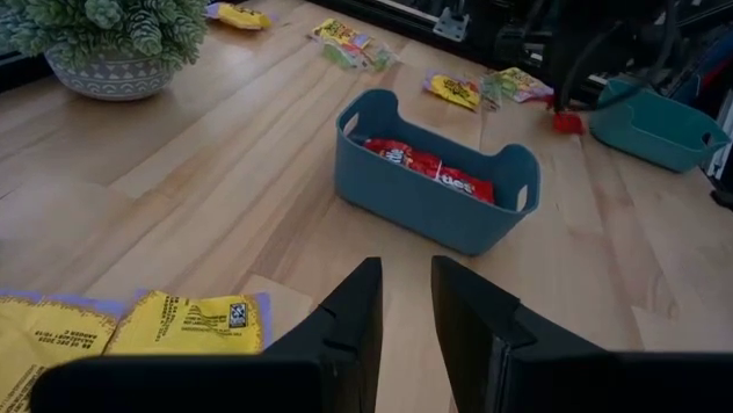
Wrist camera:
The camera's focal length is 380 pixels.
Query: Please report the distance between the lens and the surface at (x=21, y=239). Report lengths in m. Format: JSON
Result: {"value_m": 0.211}
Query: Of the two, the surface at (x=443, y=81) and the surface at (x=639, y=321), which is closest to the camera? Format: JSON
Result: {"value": "surface at (x=639, y=321)"}
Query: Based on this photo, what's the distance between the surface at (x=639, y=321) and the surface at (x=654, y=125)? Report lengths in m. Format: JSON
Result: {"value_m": 0.400}
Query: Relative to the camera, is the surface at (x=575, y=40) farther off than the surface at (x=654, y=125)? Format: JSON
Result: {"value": false}
